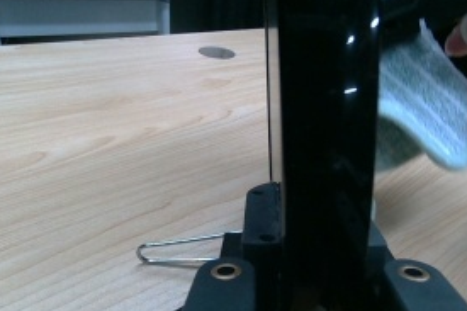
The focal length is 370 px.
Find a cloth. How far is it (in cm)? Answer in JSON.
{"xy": [427, 124], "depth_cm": 16.8}
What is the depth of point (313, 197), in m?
0.06
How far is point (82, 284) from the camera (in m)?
0.18
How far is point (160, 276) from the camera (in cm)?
19.3
